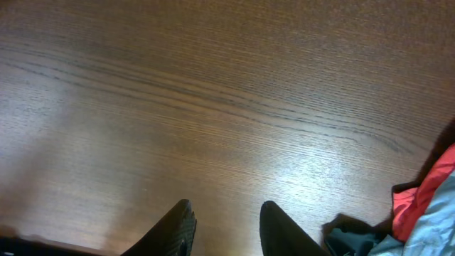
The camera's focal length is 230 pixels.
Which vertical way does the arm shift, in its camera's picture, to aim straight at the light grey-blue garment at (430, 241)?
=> Down.
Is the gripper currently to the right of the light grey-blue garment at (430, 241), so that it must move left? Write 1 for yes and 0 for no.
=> 0
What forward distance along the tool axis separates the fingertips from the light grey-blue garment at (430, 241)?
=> About 115 mm.
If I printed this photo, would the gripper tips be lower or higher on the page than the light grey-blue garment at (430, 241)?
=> Higher.
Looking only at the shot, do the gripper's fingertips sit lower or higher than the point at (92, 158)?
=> Lower.
